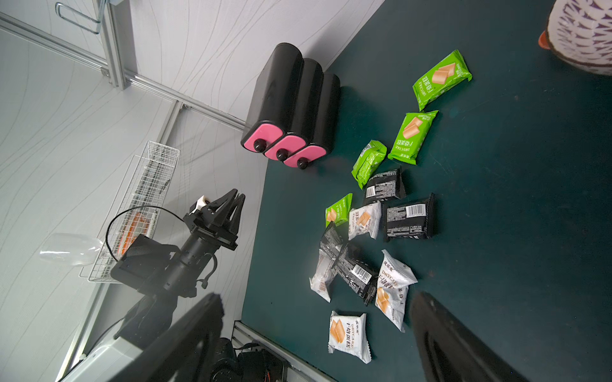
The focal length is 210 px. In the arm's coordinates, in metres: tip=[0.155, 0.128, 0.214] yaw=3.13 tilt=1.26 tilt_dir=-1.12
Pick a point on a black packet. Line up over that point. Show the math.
Black packet: at (409, 219)
Spot straight below the gripper: (501, 321)
Gap right in the picture ≈ -0.056 m
Gap up in the picture ≈ 0.112 m
Picture right, in the arm's axes = (cos(yaw), sin(yaw)) = (cos(3.13), sin(3.13)) = (-1.000, 0.012)
Picture up, in the arm's axes = (-sin(yaw), cos(yaw)) = (-0.012, -1.000)
Move = gap right * picture right + gap up * picture up = -0.056 * (-1.000, 0.012) + 0.112 * (-0.012, -1.000) = (0.055, -0.113) m
Goal = tip + move = (0.155, 0.128) + (0.055, -0.113) = (0.210, 0.015) m
Length of the move = sqrt(0.055^2 + (-0.113)^2) = 0.126 m
Lined up before the move (within 0.02 m)? 0.126 >= 0.02, so no
